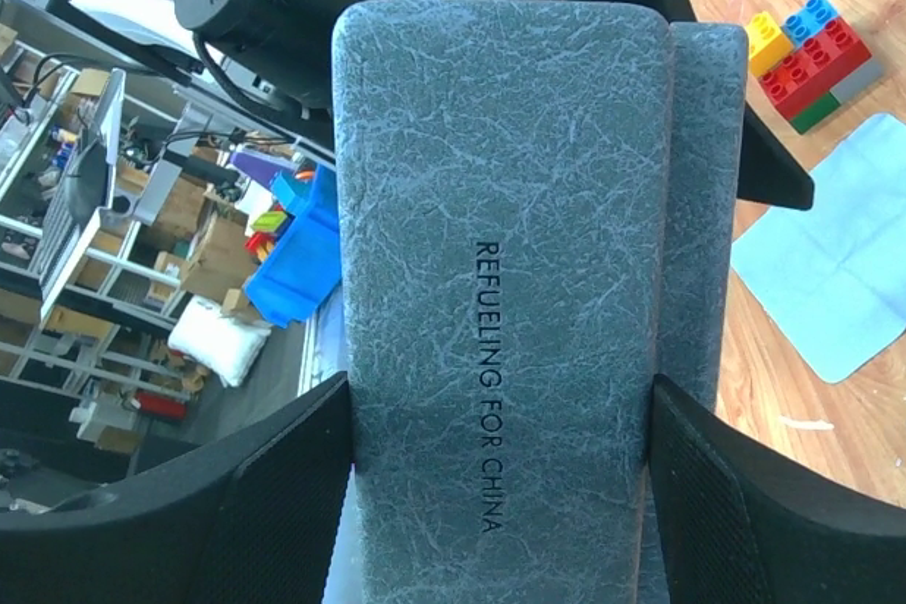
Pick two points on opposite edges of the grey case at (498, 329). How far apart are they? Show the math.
Real size ~ 6.2 cm
Endpoints: (348, 329), (657, 329)
Apparent size = 657 - 348 = 309 px
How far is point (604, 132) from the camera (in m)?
0.116
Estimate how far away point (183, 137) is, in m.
0.869
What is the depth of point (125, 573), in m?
0.060
